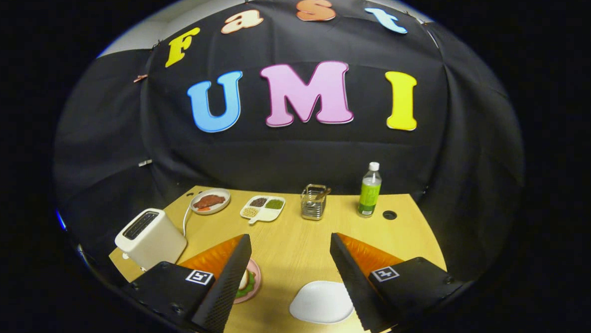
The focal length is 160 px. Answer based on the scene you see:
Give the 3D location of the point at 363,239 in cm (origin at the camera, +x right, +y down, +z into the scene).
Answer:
(20.9, 25.2, 42.4)

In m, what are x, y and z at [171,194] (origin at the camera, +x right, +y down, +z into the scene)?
(-0.950, 0.238, 0.972)

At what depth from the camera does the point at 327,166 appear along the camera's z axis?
72.2cm

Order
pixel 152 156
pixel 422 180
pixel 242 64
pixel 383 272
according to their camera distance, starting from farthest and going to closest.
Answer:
pixel 152 156 > pixel 422 180 > pixel 242 64 > pixel 383 272

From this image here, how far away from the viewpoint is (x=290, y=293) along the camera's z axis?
0.882 feet

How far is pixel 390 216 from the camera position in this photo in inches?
19.68

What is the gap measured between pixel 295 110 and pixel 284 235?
54.8 centimetres

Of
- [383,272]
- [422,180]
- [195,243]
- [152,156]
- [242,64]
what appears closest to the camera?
[383,272]

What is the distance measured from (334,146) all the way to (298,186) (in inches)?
11.02

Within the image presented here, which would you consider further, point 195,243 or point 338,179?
point 338,179

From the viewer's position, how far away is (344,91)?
57.2 cm

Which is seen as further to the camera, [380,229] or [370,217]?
[370,217]

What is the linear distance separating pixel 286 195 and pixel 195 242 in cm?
45.9

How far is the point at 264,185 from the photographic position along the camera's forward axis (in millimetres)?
829

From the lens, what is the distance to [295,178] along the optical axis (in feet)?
2.547

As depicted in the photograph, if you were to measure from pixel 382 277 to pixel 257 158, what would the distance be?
29.87 inches

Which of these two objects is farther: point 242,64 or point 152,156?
point 152,156

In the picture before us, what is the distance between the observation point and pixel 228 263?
0.084 meters

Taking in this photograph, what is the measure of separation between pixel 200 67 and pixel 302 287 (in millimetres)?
1152

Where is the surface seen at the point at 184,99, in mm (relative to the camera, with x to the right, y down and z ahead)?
(-636, -456, 712)

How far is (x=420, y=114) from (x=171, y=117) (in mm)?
1386

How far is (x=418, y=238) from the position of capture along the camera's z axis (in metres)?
0.357

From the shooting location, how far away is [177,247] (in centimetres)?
35.2
